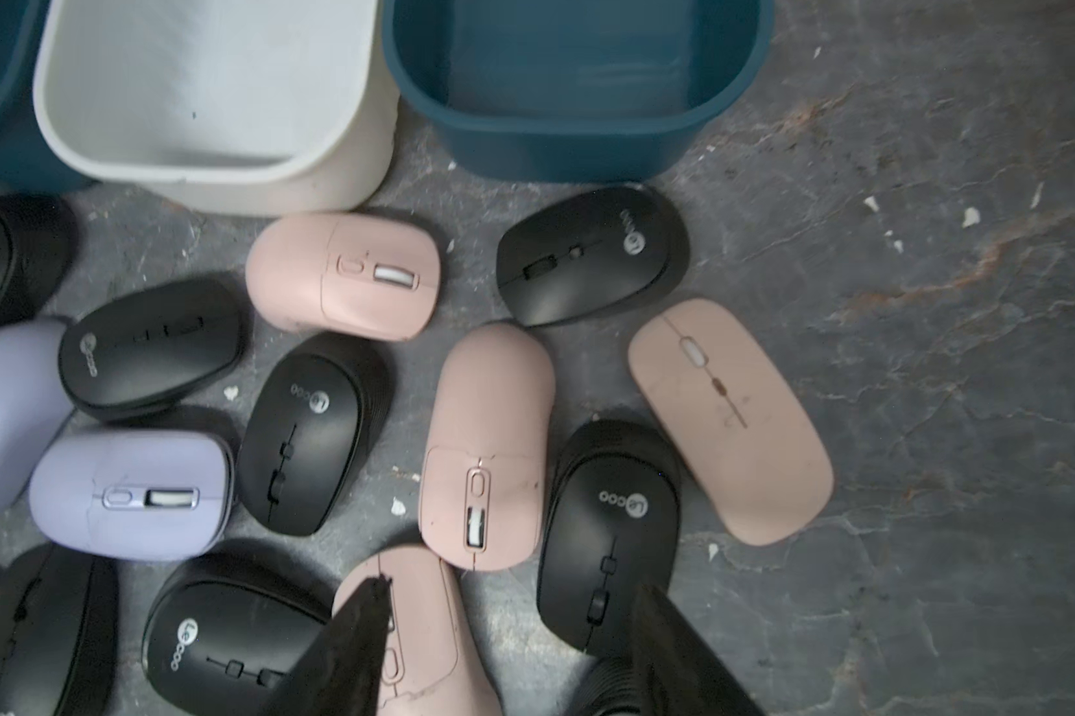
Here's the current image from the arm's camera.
### Tap the pink mouse at (427, 656) on its side nearest the black mouse at (608, 536). Does it scoot left or right as the camera sees it?
Left.

### If a scanner read this picture from top to bottom, which of the black mouse at (608, 536) or the pink mouse at (427, 656) would get scanned first?
The black mouse.

### To keep a tool well away from the black mouse at (608, 536), on which side of the pink mouse at (427, 656) should it wait, left or right in the image?
Left.

